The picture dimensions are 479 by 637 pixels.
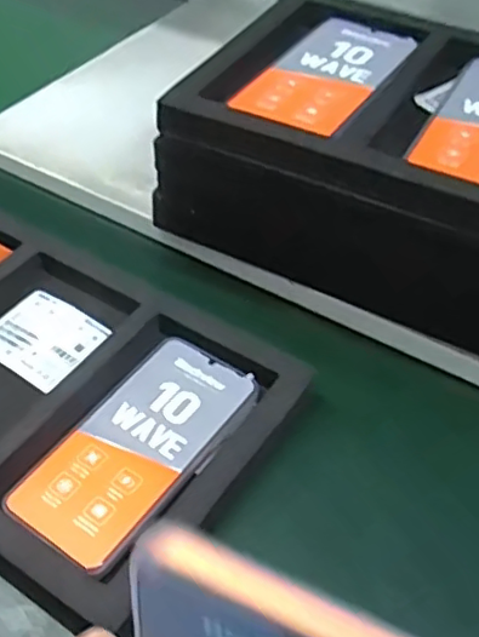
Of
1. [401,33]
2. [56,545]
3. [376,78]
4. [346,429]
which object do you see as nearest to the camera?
[56,545]

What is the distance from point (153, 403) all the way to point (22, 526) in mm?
115

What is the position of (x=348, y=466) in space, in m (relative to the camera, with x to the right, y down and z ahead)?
(0.069, 0.097, 0.436)

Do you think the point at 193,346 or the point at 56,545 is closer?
the point at 56,545

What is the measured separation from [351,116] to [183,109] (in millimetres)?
110

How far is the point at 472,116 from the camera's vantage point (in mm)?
490

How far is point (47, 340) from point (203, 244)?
5.85 inches

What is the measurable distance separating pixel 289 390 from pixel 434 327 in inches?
4.90

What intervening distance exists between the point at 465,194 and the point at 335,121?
0.109 metres

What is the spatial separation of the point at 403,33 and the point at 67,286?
1.055 feet

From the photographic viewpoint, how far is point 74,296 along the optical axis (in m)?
0.522

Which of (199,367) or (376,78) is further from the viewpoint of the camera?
(376,78)

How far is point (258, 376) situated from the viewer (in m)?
0.459

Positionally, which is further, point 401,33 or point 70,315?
point 401,33

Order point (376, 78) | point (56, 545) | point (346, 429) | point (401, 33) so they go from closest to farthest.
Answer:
point (56, 545)
point (346, 429)
point (376, 78)
point (401, 33)

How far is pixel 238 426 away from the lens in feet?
1.393

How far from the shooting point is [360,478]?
43.2 cm

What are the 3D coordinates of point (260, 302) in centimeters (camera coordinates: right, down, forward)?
(1.5, -1.1, 55.0)

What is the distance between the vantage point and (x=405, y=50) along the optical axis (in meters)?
0.550

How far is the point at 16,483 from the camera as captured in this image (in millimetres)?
389

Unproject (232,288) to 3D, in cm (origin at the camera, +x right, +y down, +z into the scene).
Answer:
(-0.7, -2.2, 56.0)

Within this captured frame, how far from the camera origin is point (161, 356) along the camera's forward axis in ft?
1.529

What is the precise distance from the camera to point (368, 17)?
58.1cm
